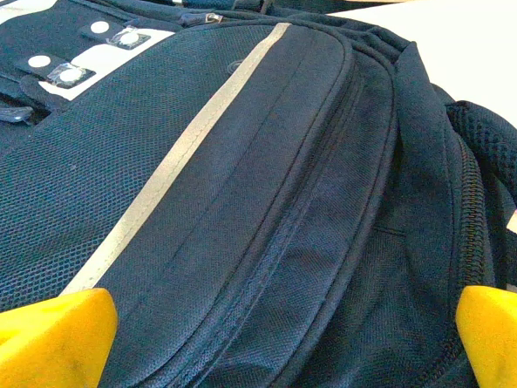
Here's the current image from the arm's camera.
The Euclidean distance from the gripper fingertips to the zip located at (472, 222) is three inches.
